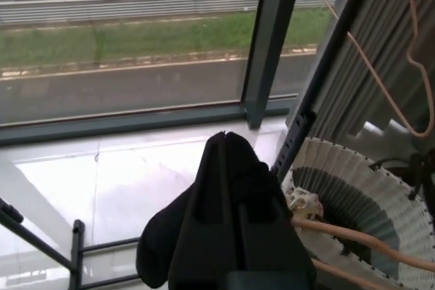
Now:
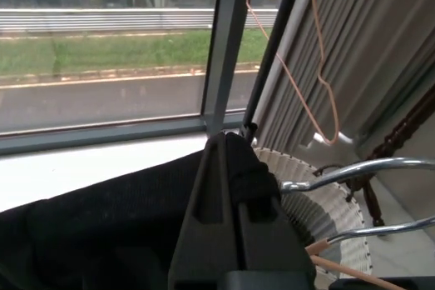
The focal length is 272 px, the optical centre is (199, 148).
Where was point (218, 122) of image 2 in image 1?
[260, 109]
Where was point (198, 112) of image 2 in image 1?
[238, 99]
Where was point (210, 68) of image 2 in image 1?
[254, 53]
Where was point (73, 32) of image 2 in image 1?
[113, 18]
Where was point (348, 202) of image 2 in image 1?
[412, 199]
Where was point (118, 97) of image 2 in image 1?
[157, 83]
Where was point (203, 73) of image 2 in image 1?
[240, 58]
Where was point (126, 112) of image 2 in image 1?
[164, 99]
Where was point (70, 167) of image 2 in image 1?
[111, 154]
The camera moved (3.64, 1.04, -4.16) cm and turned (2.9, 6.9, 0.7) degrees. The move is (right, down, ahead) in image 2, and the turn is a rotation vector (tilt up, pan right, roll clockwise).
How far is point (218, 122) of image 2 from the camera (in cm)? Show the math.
In image 1: (260, 109)
Lens distortion: small
With the camera's turn undone = (260, 109) rotated by (-2.9, -6.9, -0.7) degrees = (226, 123)
Shift in x = 226 - 218 = 8 px, too small to triangulate
Depth by eye ≈ 152.1 cm
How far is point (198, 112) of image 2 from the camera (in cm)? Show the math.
In image 1: (238, 99)
Lens distortion: small
With the camera's turn undone = (238, 99) rotated by (-2.9, -6.9, -0.7) degrees = (204, 113)
Shift in x = 204 - 198 = 6 px, too small to triangulate
Depth by eye ≈ 165.8 cm
